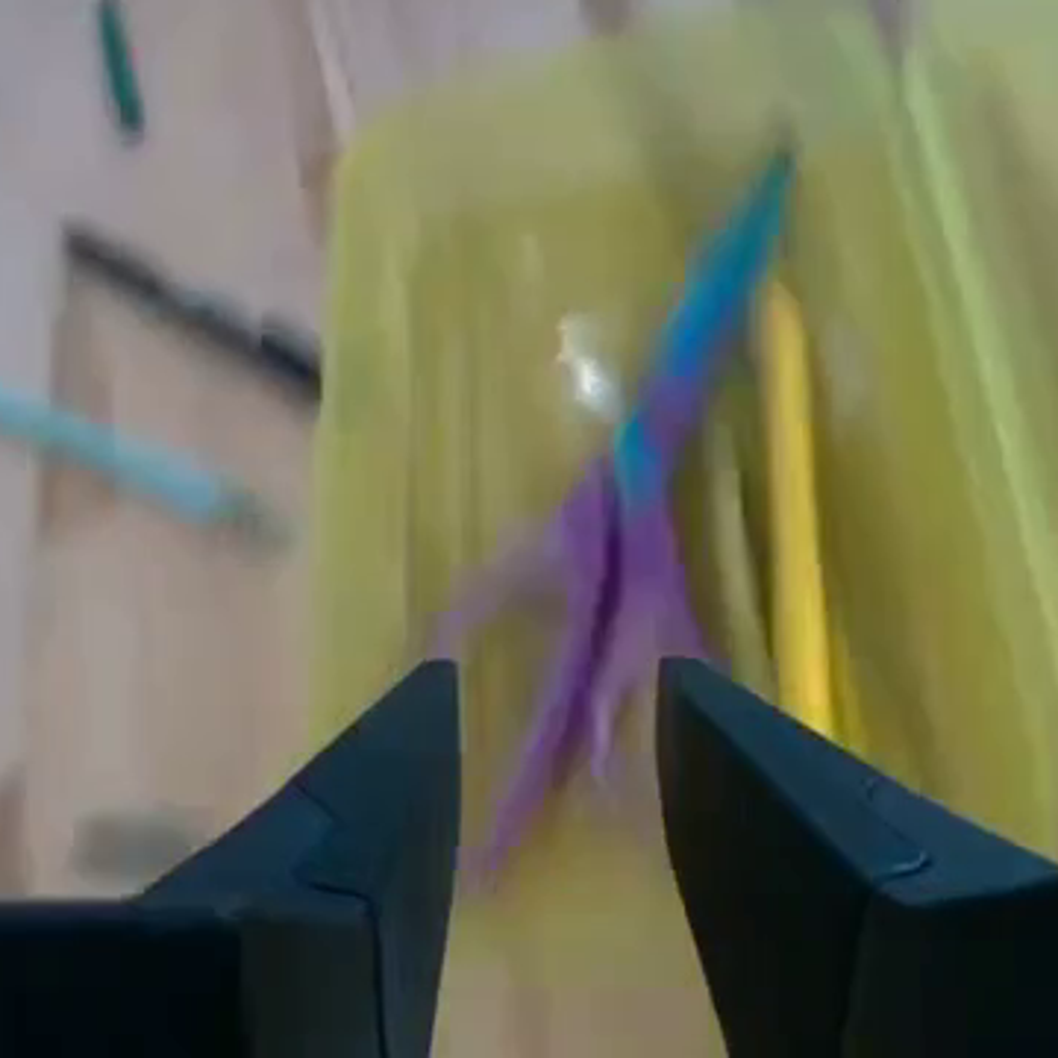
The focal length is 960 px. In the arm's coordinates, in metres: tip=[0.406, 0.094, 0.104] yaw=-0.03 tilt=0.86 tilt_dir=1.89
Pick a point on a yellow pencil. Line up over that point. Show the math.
Yellow pencil: pixel (797, 504)
Going straight down, the gripper lands at: (707, 821)
Offset right in the image ≈ 0.028 m
Offset up in the image ≈ 0.067 m
Image right, in the arm's axes = (cos(yaw), sin(yaw)) = (cos(-0.03), sin(-0.03)) = (1.000, -0.030)
Image up, in the arm's axes = (-sin(yaw), cos(yaw)) = (0.030, 1.000)
Move = offset right · image right + offset up · image up = 0.028 · (1.000, -0.030) + 0.067 · (0.030, 1.000) = (0.030, 0.066) m
New position = tip + move = (0.406, 0.094) + (0.030, 0.066) = (0.436, 0.160) m
Length of the move = √(0.030² + 0.066²) = 0.072 m
Lined up to begin with (within 0.02 m)? 0.072 ≥ 0.02, so no
